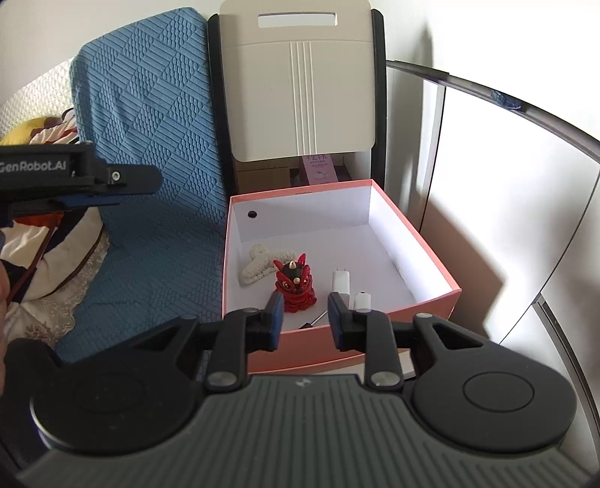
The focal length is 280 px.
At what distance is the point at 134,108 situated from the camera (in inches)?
17.94

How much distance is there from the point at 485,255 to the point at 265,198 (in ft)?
1.44

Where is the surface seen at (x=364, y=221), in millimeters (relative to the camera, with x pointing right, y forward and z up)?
(142, 629, 17)

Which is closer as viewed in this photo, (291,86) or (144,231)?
(291,86)

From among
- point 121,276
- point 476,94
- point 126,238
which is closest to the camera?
point 476,94

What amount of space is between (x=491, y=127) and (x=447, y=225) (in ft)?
0.80

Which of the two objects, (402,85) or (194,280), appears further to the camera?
(402,85)

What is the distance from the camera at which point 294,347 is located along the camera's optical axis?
0.972 ft

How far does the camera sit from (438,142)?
519 millimetres

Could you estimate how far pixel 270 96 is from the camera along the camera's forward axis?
1.564 ft

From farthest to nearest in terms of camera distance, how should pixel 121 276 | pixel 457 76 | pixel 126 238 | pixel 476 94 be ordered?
pixel 126 238 > pixel 121 276 > pixel 457 76 > pixel 476 94

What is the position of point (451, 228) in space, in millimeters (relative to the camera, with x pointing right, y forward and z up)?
(309, 518, -1)

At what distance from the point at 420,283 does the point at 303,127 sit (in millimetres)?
359

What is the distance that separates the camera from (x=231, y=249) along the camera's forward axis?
45.7cm

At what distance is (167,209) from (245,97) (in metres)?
0.31

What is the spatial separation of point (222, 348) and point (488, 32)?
520mm

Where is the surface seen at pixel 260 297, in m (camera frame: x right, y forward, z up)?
(-0.076, 0.469, -0.120)

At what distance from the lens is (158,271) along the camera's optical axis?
53.0 centimetres

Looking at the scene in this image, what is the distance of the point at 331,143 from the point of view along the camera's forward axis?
53.9 centimetres

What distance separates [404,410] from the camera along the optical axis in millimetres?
44

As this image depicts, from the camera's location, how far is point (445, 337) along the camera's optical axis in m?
0.07

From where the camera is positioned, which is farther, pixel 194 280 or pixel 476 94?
pixel 194 280

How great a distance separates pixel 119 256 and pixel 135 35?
0.51 m
